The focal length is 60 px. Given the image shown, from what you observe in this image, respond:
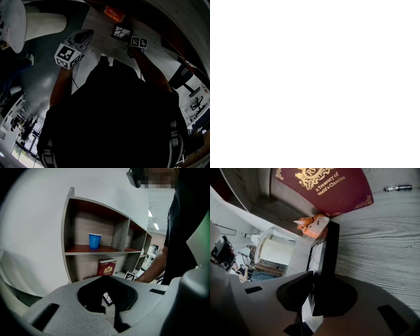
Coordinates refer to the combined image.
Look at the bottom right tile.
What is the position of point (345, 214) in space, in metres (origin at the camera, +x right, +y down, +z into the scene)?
(0.092, -0.111, 0.139)

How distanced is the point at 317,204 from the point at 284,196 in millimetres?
207

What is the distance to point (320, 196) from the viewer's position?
11.3 centimetres

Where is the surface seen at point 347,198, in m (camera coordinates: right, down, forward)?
(0.076, -0.126, 0.094)

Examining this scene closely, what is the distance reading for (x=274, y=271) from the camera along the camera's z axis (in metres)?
2.506

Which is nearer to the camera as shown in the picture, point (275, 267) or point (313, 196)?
point (313, 196)

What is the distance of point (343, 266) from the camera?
117 millimetres

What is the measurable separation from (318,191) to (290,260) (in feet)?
1.354

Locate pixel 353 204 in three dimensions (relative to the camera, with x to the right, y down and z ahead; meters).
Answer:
(0.098, -0.118, 0.104)

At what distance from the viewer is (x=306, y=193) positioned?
11.2 centimetres

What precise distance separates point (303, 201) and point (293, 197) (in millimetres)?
52

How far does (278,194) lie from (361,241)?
1.284 ft

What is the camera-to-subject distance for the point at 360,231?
0.330 ft

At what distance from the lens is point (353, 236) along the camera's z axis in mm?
113

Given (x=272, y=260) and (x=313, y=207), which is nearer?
(x=313, y=207)

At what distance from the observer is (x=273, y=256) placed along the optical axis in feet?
2.443

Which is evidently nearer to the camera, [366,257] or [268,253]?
[366,257]

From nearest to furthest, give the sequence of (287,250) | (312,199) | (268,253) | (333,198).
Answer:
(333,198) < (312,199) < (268,253) < (287,250)

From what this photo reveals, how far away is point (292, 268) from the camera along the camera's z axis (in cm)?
32.7

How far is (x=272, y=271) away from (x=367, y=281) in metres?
3.331

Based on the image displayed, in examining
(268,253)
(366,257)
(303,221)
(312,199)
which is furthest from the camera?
(268,253)

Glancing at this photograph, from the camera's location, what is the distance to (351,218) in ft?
0.403

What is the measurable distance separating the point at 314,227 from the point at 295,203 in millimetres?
211
